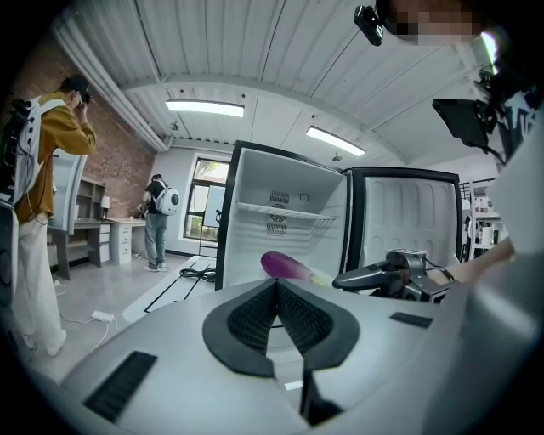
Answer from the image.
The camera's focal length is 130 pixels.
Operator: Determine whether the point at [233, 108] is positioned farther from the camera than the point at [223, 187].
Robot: no
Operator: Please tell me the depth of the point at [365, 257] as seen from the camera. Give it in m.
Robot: Approximately 0.33 metres.
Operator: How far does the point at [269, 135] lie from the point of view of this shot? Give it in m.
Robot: It's roughly 2.52 metres from the lens.
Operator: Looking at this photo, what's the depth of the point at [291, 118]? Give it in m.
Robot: About 1.94 metres.
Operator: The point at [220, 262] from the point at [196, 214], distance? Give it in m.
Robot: Around 3.30 metres.
